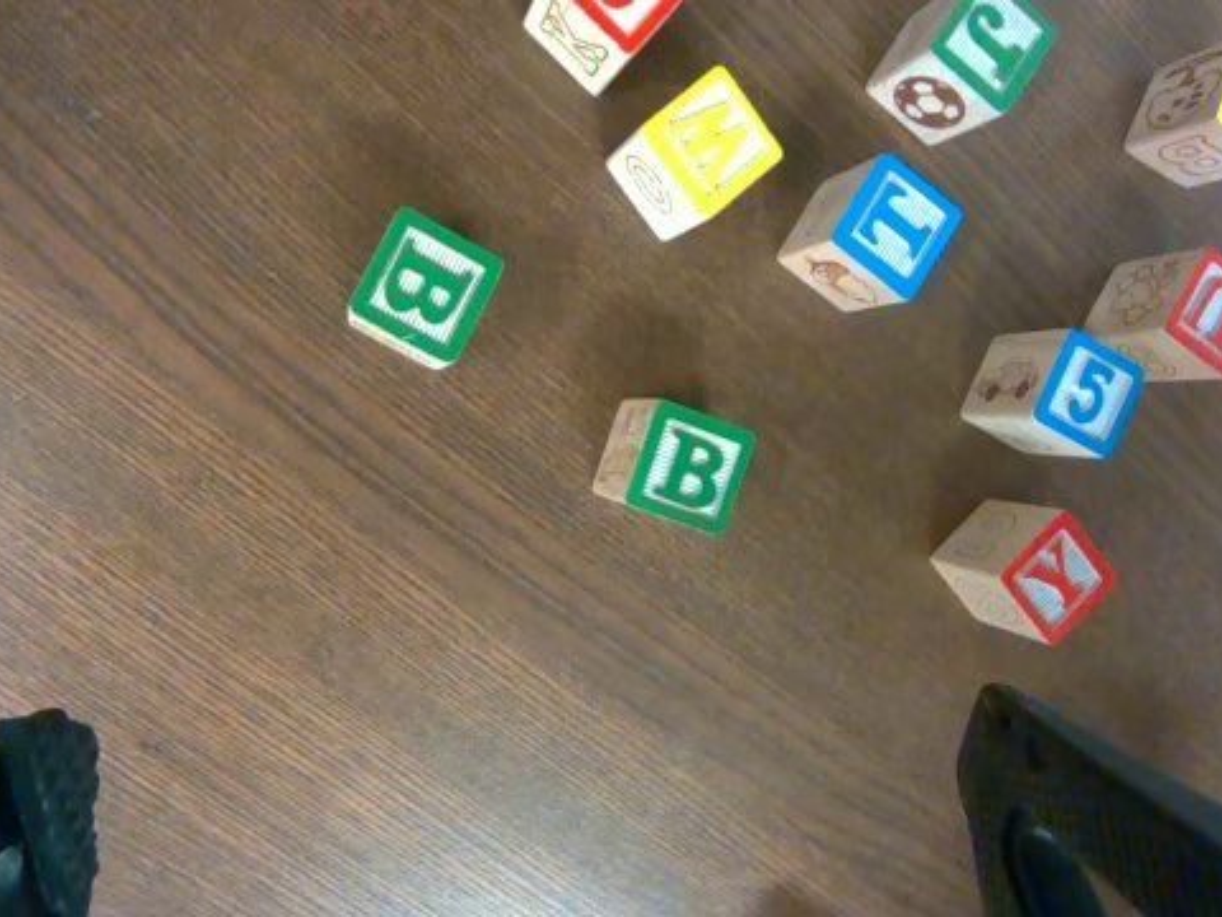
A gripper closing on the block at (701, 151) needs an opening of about 28 mm.
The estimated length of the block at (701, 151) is 40 mm.
